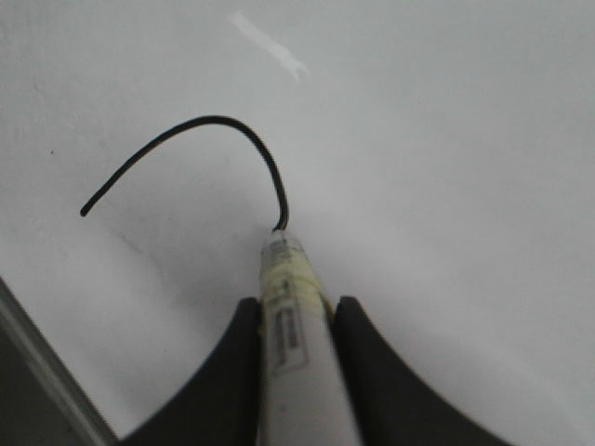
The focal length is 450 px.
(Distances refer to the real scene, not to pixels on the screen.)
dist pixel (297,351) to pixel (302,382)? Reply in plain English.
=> The estimated distance from pixel (302,382) to pixel (297,351) is 10 mm.
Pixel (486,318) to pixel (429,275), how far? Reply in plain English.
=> The estimated distance from pixel (429,275) to pixel (486,318) is 26 mm.
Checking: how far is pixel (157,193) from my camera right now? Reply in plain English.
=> Pixel (157,193) has a depth from the camera of 200 mm.
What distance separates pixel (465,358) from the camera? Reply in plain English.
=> From the lens, pixel (465,358) is about 177 mm away.
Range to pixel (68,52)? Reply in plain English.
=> The distance from the camera to pixel (68,52) is 201 mm.
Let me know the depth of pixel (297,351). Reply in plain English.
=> From the viewpoint of this photo, pixel (297,351) is 88 mm away.
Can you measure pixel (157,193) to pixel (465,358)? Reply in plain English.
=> Between pixel (157,193) and pixel (465,358), the distance is 144 mm.
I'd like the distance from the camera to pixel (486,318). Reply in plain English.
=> From where the picture was taken, pixel (486,318) is about 175 mm away.
